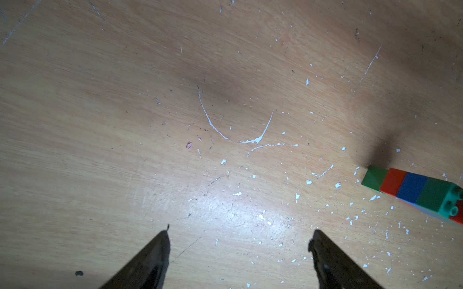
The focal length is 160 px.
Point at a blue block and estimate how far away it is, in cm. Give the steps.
Location: (410, 190)
Edge pixels: (405, 200), (417, 174)
Apparent size = √((417 - 405)² + (200 - 174)²) = 29 px
True size ≈ 3.1 cm
Depth = focal length · true size / apparent size = 160 · 3.1 / 29 = 17.1 cm
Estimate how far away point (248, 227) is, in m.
0.23
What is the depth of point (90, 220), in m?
0.19
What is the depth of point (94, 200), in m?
0.19
